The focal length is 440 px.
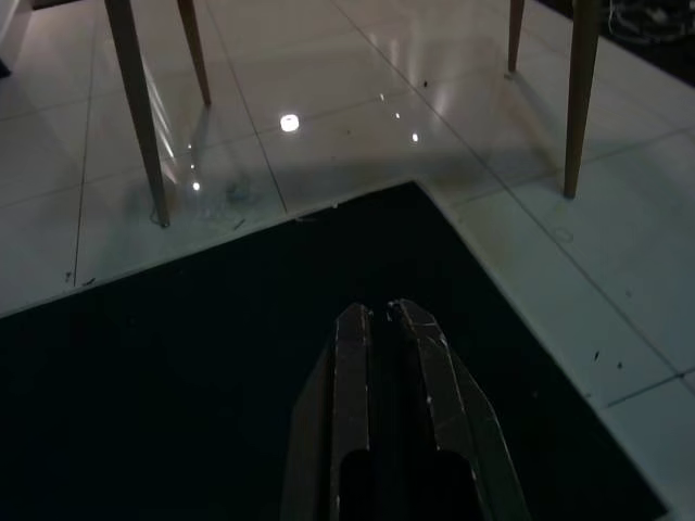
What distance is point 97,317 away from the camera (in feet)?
3.159

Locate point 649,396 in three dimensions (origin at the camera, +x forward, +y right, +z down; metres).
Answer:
(0.784, 0.531, 0.243)

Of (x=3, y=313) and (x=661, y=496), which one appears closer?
(x=661, y=496)

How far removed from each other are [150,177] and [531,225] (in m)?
0.889

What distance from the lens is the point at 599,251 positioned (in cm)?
97.3

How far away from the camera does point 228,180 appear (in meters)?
1.206

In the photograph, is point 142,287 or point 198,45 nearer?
point 142,287

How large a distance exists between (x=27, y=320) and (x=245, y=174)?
61.6 cm

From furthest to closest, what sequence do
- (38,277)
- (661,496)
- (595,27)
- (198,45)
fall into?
(198,45) → (38,277) → (595,27) → (661,496)

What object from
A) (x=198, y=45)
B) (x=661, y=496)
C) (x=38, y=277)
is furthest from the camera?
(x=198, y=45)

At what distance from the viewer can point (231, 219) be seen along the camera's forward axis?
1112 millimetres

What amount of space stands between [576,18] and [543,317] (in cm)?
58.7

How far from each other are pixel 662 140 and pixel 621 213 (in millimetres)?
322

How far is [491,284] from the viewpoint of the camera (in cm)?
93.8

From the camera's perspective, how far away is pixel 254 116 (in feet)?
4.550

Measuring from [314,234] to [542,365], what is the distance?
1.853 ft

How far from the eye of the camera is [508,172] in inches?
45.00

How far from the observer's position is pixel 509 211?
1.061 m

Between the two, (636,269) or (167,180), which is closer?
(636,269)

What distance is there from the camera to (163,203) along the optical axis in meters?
1.075

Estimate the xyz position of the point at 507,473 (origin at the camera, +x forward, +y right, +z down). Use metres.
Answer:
(0.064, 0.023, 0.031)

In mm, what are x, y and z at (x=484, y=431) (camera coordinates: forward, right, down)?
(69, 21, 27)

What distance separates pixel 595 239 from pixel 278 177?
794mm
